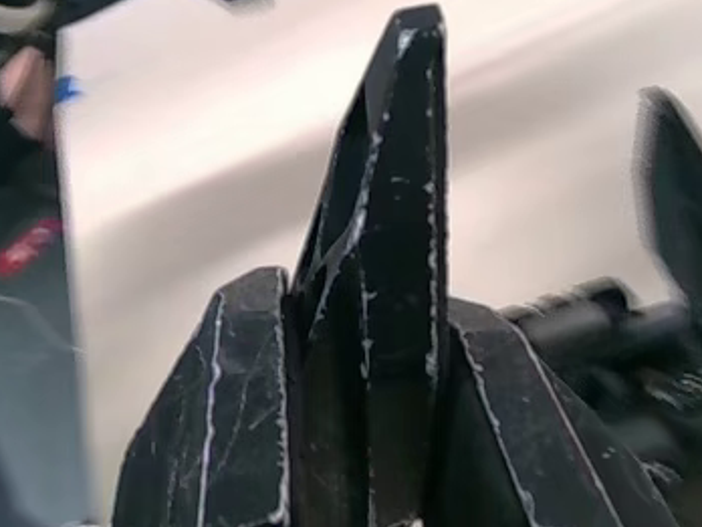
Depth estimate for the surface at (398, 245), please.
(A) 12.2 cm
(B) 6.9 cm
(B) 6.9 cm

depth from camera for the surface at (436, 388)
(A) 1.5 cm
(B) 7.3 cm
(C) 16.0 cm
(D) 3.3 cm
(B) 7.3 cm

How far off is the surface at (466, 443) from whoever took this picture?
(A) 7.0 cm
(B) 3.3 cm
(A) 7.0 cm

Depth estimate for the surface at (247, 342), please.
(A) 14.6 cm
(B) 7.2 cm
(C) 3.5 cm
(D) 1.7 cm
(B) 7.2 cm

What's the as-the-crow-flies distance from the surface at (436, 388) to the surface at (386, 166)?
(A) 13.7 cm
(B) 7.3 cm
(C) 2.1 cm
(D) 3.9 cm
(C) 2.1 cm

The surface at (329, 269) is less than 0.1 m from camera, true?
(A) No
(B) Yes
(B) Yes

